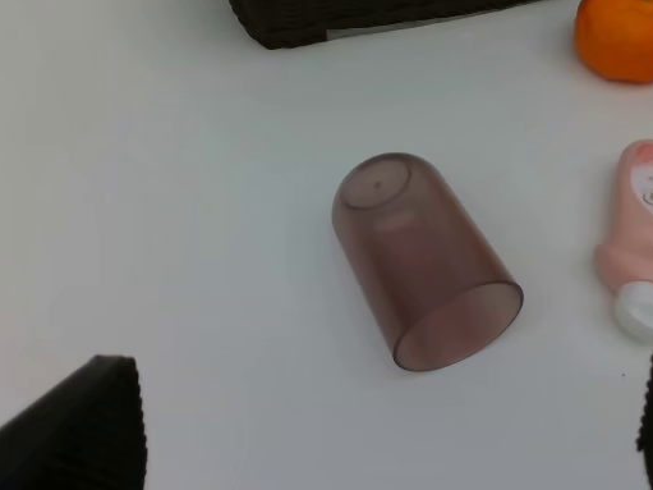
In the left-right direction, the cup @ (x=424, y=260) is displaced from the claw by 2.1 cm right.
